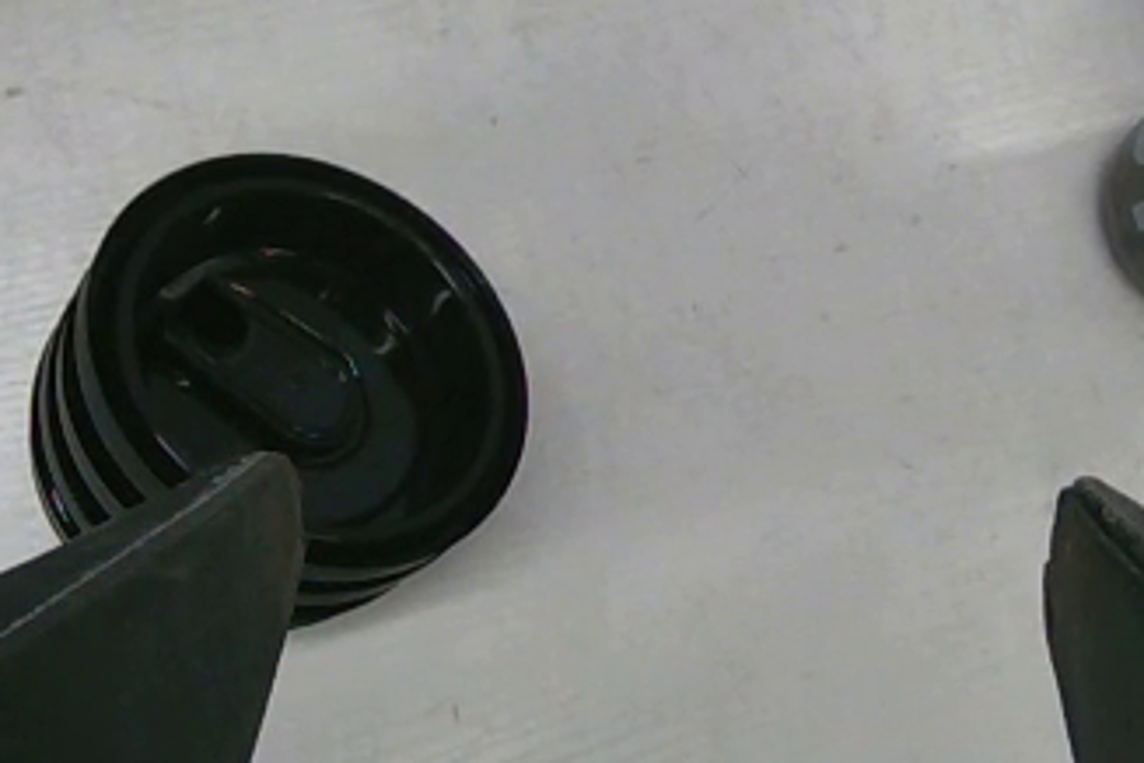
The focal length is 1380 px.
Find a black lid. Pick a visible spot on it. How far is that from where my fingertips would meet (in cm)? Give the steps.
Where the fingertips would meet: at (667, 500), depth ≈ 14.9 cm
Black lid: at (267, 306), depth ≈ 27.6 cm
Ahead = object depth - fingertip depth = 27.6 - 14.9 = 12.7 cm
Right of the fingertips ≈ -8.5 cm
Down from the fingertips ≈ -2.4 cm
Distance = sqrt(ahead^2 + right^2 + down^2) = sqrt(12.7^2 + (-8.5)^2 + (-2.4)^2) = 15.5 cm
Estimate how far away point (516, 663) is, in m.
0.34
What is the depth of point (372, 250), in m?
0.29
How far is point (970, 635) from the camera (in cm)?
37.4
